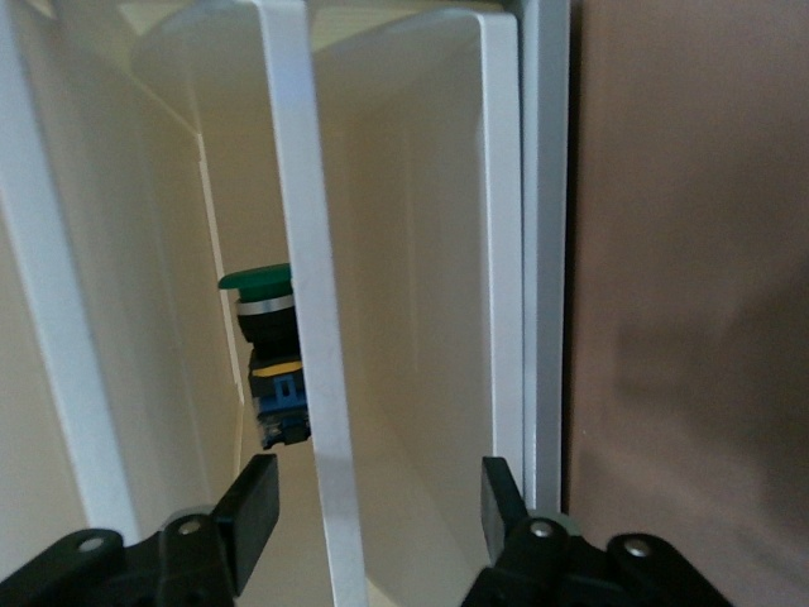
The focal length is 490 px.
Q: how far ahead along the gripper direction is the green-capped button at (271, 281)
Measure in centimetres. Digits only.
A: 4.5
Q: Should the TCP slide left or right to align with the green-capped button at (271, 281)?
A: left
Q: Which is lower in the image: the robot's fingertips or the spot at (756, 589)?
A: the spot at (756, 589)
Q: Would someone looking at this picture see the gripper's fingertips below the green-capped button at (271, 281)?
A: yes
